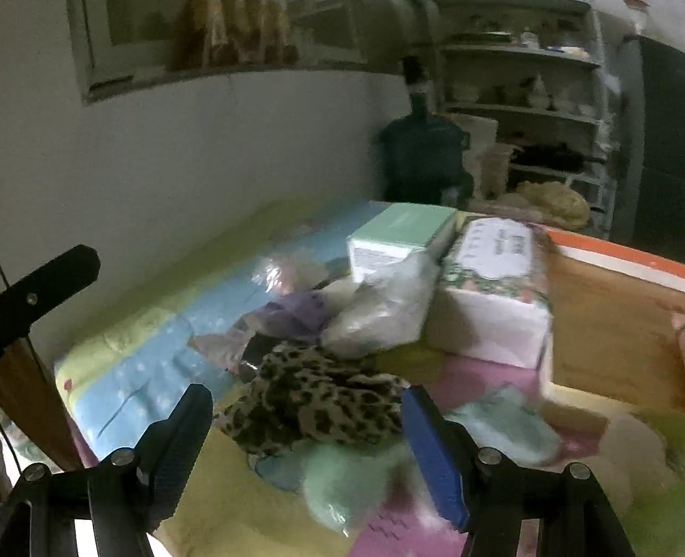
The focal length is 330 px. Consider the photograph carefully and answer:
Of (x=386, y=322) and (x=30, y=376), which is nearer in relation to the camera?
(x=386, y=322)

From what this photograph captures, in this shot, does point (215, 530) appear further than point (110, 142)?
No

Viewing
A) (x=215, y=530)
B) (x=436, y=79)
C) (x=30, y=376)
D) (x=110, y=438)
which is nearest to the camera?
(x=215, y=530)

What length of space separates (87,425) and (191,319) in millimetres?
146

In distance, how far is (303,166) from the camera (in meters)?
0.673

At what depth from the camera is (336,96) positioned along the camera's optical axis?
2.450ft

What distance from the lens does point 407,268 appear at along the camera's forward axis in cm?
19.3

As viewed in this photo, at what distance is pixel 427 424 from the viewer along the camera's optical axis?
0.291 feet

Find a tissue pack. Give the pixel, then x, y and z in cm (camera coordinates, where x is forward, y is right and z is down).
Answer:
(494,279), at (19.5, 9.6, -0.1)

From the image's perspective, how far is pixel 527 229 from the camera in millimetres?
252

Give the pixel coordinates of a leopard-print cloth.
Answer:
(311, 407)

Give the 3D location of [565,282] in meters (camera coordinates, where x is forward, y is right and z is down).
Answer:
(0.270, 0.218, -0.001)

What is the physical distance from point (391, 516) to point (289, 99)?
68.1 cm

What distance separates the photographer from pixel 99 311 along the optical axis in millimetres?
334

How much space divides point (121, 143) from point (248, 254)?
0.230 metres

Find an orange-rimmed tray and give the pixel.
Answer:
[639,262]

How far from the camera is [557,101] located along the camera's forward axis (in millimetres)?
1324

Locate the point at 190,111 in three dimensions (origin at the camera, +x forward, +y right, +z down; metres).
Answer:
(0.411, -0.217, -0.254)

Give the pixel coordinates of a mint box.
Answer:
(397, 241)

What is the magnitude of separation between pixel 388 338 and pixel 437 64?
192.3cm

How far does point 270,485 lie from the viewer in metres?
0.151
